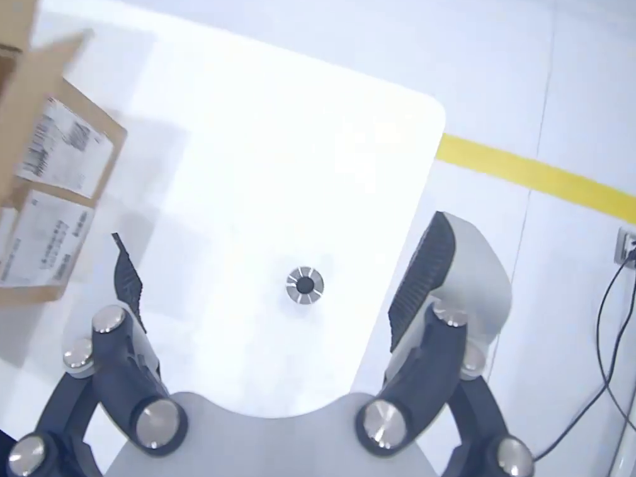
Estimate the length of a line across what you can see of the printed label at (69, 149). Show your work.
Real size ≈ 7.5 cm
Opposite edges: (54, 185), (82, 119)
Size in pixels = √((82 - 54)² + (185 - 119)²) = 72 px
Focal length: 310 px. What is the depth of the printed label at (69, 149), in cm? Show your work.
Depth = focal length · real size / size in pixels = 310 · 7.5 / 72 = 32.3 cm
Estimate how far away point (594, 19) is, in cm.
103.6
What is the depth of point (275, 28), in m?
1.092
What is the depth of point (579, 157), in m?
0.938
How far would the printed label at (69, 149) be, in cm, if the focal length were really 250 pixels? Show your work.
Depth = focal length · real size / size in pixels = 250 · 7.5 / 72 = 26.0 cm
